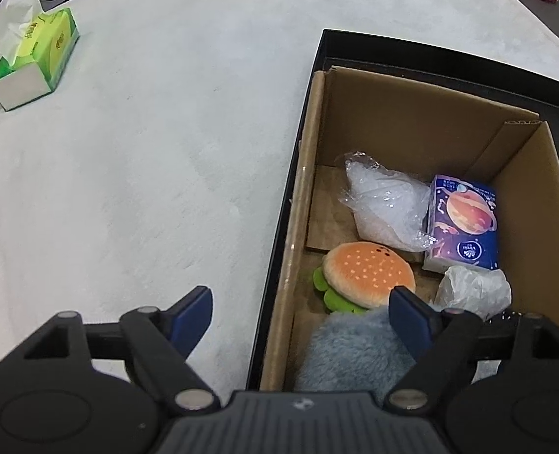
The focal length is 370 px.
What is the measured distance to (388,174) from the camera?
0.765 feet

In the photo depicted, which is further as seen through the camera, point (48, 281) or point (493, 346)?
point (48, 281)

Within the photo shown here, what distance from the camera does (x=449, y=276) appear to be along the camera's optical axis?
204mm

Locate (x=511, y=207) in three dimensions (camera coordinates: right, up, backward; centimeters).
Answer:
(16.0, 1.1, -21.7)

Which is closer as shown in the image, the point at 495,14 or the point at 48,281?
the point at 48,281

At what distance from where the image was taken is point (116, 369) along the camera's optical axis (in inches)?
8.64

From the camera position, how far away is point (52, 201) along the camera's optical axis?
29.1 cm

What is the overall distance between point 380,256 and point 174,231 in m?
0.15

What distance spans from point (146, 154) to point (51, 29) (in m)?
0.26

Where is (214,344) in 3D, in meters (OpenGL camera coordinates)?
(-0.044, -0.078, -0.232)

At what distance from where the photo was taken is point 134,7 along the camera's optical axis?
43.4 centimetres

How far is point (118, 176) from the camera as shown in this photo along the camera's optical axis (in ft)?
0.97

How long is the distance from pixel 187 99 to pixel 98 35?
0.759 feet

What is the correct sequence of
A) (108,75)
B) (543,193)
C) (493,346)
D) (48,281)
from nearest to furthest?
1. (493,346)
2. (543,193)
3. (48,281)
4. (108,75)

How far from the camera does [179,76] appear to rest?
0.35 meters

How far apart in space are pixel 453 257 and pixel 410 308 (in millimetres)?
117

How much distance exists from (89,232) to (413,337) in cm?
26.0

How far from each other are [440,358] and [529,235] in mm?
171

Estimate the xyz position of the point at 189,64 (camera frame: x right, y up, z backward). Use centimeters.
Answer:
(-10.0, 17.5, -36.2)

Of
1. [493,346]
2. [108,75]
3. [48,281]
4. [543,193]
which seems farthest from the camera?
[108,75]

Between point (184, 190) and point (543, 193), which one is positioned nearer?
point (543, 193)

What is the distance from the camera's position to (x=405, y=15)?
392 mm

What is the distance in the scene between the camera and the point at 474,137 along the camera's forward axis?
213mm
